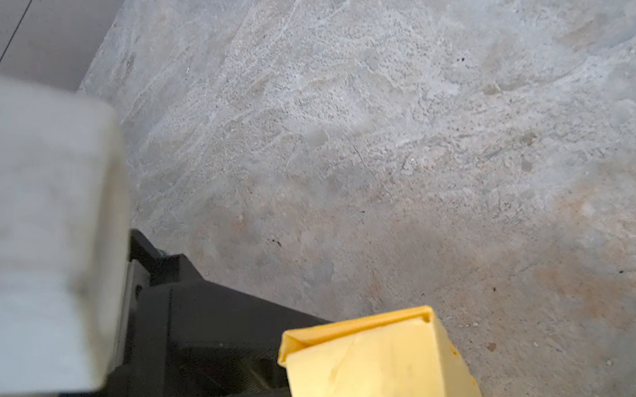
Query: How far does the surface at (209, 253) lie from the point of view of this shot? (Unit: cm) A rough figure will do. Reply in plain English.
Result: Its depth is about 30 centimeters.
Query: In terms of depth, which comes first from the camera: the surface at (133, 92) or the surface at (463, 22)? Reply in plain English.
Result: The surface at (463, 22), it seems.
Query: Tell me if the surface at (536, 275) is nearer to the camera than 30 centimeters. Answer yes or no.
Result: yes
